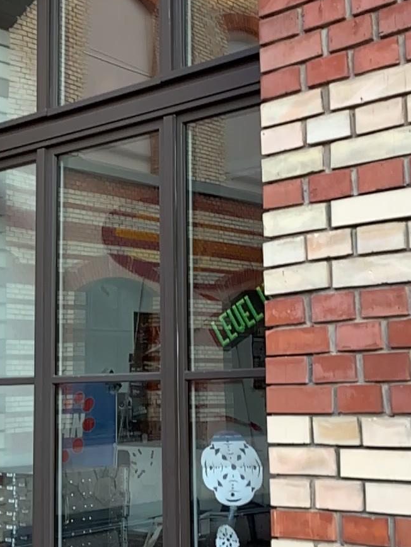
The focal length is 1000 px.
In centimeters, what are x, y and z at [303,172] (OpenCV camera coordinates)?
(23, -24, 236)

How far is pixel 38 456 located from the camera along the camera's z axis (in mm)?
3413

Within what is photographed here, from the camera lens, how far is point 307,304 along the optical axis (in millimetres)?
2321

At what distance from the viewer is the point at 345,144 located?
7.50ft

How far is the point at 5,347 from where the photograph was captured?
4.01 meters

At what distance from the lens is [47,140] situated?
3377 millimetres

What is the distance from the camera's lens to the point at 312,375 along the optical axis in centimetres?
230

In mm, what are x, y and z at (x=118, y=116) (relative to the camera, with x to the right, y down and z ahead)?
(-272, -495, 3138)

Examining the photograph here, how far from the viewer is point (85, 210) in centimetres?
491

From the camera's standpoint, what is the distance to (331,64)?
233 centimetres

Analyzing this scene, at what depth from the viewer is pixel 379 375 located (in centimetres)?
218
